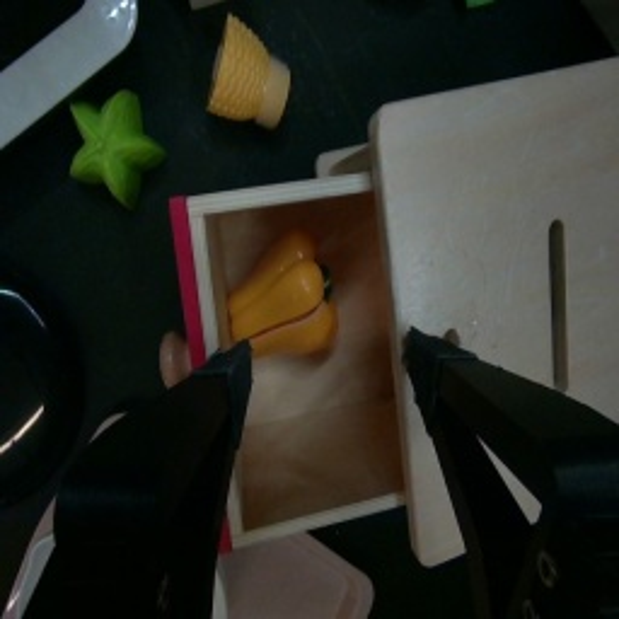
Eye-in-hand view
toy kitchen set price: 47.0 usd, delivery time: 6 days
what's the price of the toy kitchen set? the toy kitchen set costs 47.0 usd.
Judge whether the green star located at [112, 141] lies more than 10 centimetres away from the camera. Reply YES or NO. YES
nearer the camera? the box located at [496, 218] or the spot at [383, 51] box located at [496, 218]
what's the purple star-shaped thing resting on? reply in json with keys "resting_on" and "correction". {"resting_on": "the dark tabletop", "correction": "the star-shaped thing is green, not purple"}
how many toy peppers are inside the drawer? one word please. one
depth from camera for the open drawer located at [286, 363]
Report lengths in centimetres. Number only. 24
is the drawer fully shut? no, it's pulled open
